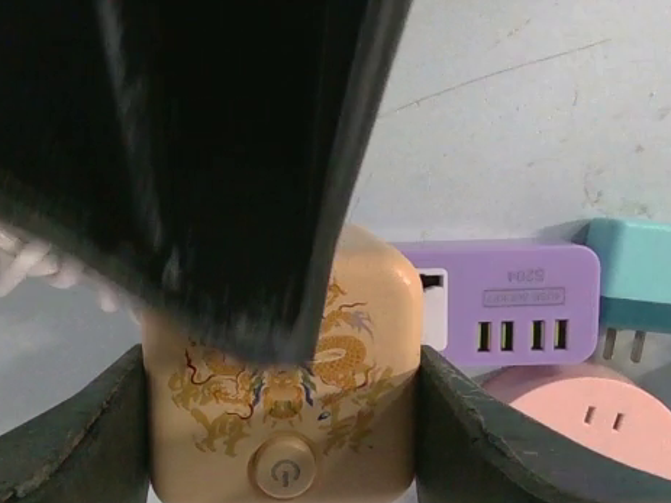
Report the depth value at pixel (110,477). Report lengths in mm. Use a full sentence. The range from the camera to pixel (110,477) is 94 millimeters.
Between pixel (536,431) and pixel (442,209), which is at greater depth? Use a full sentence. Checking pixel (536,431) against pixel (442,209), the farther from the camera turns out to be pixel (442,209).
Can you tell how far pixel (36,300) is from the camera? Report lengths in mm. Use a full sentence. Pixel (36,300) has a depth from the camera of 277 millimeters.
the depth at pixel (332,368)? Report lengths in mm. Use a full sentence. Relative to the camera, pixel (332,368) sits at a depth of 124 millimeters.
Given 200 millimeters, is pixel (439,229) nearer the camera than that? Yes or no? No.
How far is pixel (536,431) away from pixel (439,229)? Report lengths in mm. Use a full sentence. The distance from pixel (536,431) to pixel (439,229) is 192 millimeters.
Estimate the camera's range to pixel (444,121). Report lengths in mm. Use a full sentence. Looking through the camera, pixel (444,121) is about 276 millimeters away.
